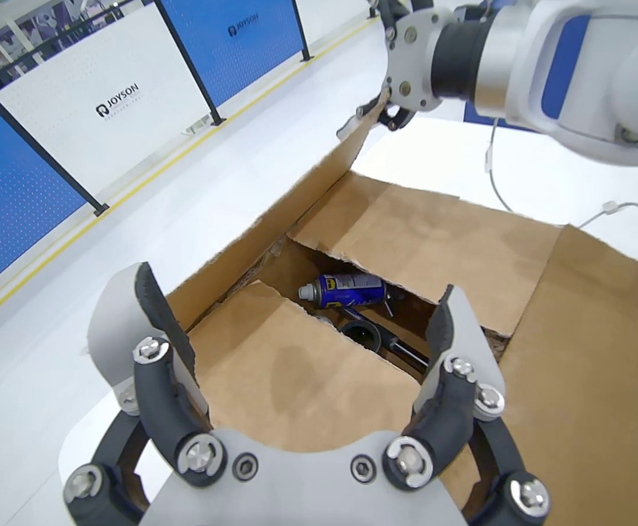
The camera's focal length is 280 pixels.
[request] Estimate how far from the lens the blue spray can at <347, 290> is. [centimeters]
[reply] 36.2 cm.
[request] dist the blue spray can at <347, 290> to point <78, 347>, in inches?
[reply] 70.1 in.
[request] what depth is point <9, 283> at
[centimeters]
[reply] 198.0 cm.
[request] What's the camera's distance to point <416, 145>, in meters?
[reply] 0.642 m.
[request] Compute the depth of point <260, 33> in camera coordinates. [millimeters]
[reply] 2864 mm.
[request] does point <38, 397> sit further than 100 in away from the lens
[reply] No.
